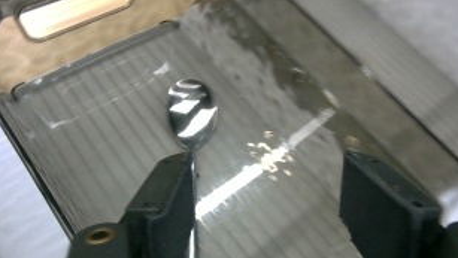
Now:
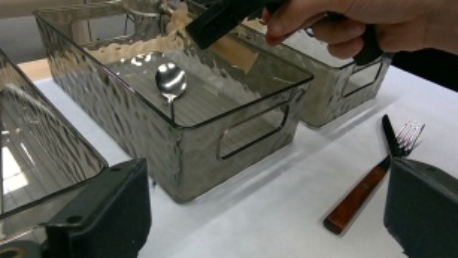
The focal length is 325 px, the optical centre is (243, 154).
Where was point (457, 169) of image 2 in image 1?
out of view
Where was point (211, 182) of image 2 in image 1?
out of view
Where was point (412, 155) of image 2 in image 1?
out of view
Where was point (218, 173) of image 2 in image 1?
out of view
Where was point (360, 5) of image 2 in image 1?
out of view
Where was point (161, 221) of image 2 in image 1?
out of view
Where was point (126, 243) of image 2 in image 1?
on the gripper
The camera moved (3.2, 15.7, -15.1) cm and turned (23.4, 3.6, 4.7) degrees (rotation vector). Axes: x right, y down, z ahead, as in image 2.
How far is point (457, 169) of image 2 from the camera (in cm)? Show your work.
In image 1: out of view, so can't triangulate
Depth by eye ≈ 34.7 cm
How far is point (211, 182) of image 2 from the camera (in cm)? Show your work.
In image 1: out of view, so can't triangulate
Depth by eye ≈ 26.8 cm
